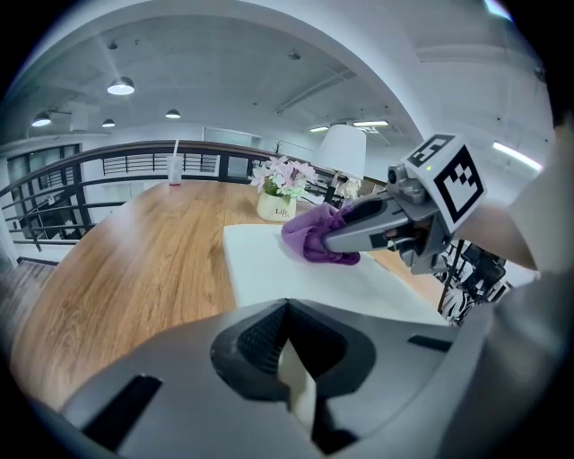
From the viewpoint of this photo, the spot at [301, 251] is 18.0 cm away.
From the viewpoint of this photo, the spot at [175, 151] is 48.3 cm away.
From the viewpoint of this photo, the spot at [317, 259] is 18.6 cm away.
From the viewpoint of this photo, the spot at [338, 280] is 16.0 cm away.
From the viewpoint of this photo, the spot at [282, 129] is 469.2 cm away.
